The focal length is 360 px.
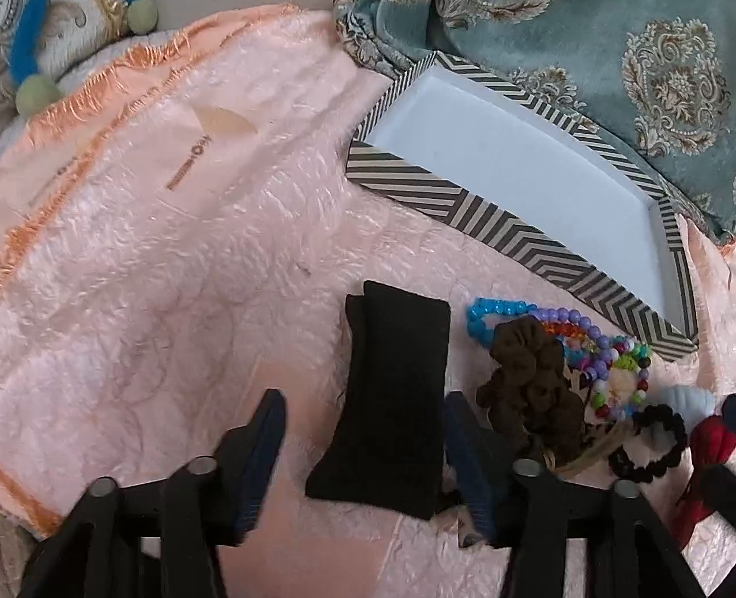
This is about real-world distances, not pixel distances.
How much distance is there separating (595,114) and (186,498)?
53.4 cm

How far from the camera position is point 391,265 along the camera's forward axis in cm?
20.9

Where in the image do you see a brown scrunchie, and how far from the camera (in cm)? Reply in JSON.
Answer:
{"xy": [533, 393], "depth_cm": 15.7}

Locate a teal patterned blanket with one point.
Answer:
(626,42)

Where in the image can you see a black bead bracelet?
(649, 448)

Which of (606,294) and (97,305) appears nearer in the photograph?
(97,305)

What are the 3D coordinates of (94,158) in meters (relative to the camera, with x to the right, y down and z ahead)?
(-0.218, -0.116, 0.206)

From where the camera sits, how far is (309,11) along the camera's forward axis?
349 millimetres

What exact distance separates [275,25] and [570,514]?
51.4 cm

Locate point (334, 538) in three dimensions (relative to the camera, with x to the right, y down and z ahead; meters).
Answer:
(-0.015, 0.109, 0.136)

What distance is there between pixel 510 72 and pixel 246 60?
1.032 feet

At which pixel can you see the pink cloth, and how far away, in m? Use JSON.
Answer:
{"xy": [135, 284], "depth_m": 0.144}

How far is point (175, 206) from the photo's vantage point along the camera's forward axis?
0.209 metres

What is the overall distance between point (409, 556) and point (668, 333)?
25.0cm

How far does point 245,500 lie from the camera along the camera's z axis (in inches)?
2.68

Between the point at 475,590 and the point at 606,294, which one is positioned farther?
the point at 606,294

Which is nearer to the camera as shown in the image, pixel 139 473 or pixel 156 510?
pixel 156 510

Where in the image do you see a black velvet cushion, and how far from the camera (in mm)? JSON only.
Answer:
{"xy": [390, 399], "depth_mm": 144}

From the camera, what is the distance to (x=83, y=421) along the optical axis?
0.123 meters

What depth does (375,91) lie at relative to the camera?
307mm

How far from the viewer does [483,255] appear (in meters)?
0.233

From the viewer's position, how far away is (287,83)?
0.301 m

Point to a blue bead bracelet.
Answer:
[482,313]
